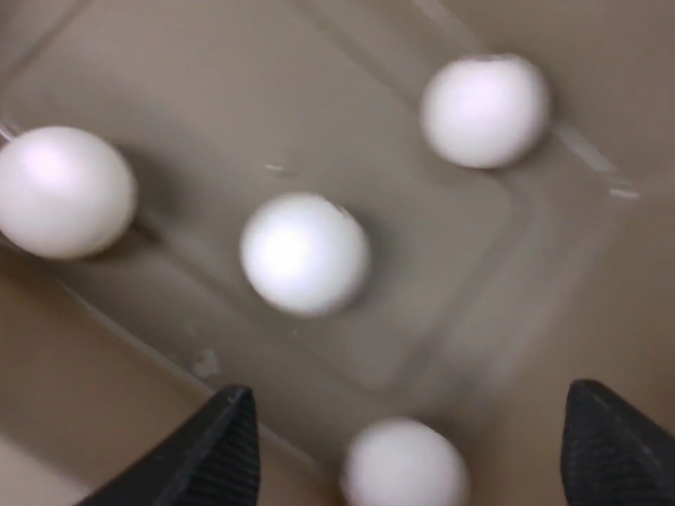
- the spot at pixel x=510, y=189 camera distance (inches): 9.8
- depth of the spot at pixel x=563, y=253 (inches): 9.8
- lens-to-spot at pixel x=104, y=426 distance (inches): 6.4
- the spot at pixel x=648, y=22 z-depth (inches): 8.3
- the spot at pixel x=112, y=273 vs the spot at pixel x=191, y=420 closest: spot at pixel x=191, y=420
